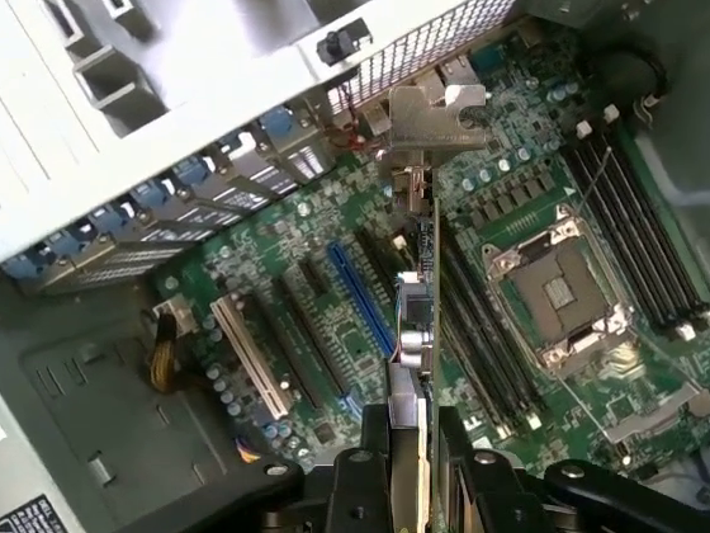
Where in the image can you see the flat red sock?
Flat red sock not visible.
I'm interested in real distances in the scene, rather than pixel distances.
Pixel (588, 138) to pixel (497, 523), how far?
29.4 centimetres.
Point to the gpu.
(415, 325)
